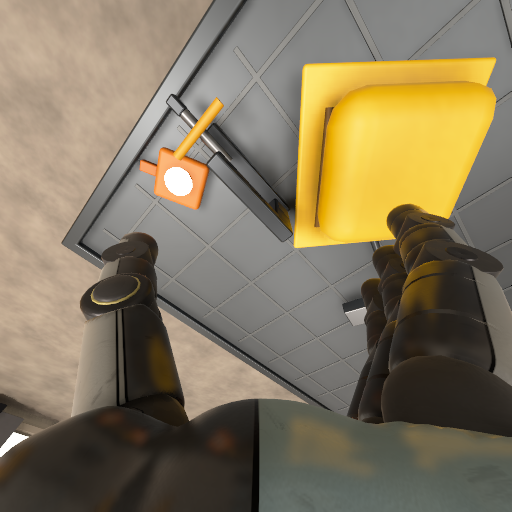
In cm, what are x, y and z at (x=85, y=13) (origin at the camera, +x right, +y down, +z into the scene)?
(-69.5, -98.8, 86.4)

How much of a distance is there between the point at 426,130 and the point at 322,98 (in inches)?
5.51

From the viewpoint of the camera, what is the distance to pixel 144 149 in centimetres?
38.2

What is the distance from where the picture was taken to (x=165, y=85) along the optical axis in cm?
32.6

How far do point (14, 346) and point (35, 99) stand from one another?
237.5 cm

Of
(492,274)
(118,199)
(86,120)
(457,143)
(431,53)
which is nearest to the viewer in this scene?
(492,274)

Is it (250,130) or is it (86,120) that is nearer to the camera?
(250,130)

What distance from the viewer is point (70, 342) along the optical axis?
202.8 cm

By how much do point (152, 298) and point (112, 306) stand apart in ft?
0.055

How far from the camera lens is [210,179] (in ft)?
1.347

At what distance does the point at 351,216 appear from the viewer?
12.39 inches

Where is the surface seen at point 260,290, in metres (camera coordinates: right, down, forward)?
(0.012, 0.089, 0.547)

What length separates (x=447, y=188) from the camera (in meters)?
0.304

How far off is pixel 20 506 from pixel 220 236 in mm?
452

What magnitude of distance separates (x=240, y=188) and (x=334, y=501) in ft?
0.977

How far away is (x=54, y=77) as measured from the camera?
97.7 cm

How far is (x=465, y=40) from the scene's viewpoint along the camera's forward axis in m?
0.298

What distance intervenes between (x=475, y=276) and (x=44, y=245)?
2.069m

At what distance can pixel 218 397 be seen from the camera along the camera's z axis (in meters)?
2.463

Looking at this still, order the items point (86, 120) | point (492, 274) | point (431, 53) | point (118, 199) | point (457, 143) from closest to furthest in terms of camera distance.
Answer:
point (492, 274) → point (457, 143) → point (431, 53) → point (118, 199) → point (86, 120)

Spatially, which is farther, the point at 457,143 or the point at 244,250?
the point at 244,250

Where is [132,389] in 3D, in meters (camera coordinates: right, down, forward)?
(-0.035, 0.038, 0.061)
